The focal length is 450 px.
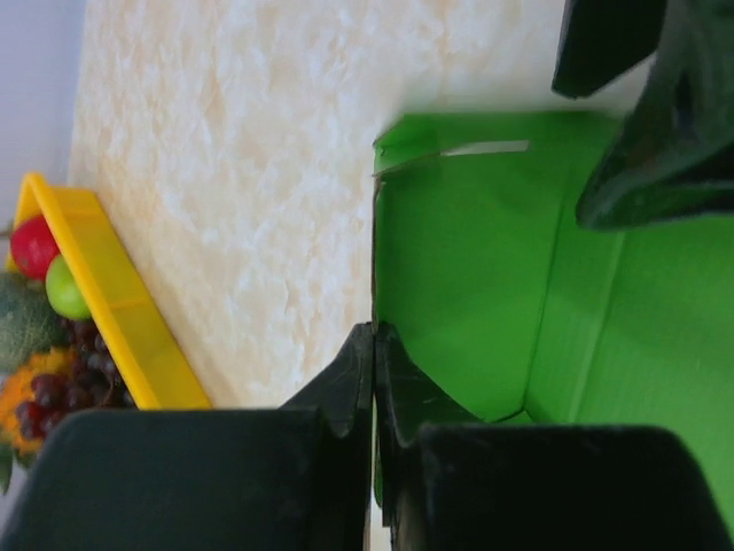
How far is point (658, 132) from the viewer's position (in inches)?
2.66

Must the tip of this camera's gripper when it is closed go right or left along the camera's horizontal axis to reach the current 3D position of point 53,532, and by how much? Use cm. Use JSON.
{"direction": "left", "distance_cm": 2.2}

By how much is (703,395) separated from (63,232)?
19.87 inches

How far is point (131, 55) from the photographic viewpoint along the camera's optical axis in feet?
1.419

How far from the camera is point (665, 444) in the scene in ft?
0.107

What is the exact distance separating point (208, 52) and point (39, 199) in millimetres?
243

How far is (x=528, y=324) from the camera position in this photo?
17.8cm

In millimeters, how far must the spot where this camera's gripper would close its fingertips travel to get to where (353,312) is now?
157

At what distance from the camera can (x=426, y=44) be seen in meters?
0.251

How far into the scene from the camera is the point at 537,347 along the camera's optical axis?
185mm

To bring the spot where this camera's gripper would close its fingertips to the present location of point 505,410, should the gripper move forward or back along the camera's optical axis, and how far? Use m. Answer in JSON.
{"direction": "forward", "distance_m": 0.043}

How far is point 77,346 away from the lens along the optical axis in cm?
44.8

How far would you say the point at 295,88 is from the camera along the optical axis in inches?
12.28

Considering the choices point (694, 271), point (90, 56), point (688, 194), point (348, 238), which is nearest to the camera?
point (688, 194)

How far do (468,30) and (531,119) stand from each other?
0.410 feet

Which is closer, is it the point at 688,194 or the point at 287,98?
the point at 688,194

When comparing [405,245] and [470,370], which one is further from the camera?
[470,370]

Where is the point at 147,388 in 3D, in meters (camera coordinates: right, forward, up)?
(-0.191, 0.377, -0.095)

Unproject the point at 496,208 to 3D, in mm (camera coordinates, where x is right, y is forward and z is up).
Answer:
(41, 150, 23)

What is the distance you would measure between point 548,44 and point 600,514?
234 millimetres

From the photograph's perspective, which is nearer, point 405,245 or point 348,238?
point 405,245

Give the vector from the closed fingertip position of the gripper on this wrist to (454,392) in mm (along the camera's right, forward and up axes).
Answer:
(31, 27, -26)

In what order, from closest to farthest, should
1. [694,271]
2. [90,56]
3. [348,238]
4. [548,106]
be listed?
[694,271], [548,106], [348,238], [90,56]

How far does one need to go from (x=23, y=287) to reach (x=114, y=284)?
15.0 cm

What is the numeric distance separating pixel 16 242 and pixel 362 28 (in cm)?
43.3

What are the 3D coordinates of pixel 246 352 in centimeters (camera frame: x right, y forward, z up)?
(-10.8, 38.0, -6.5)

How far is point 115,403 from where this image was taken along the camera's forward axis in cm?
40.9
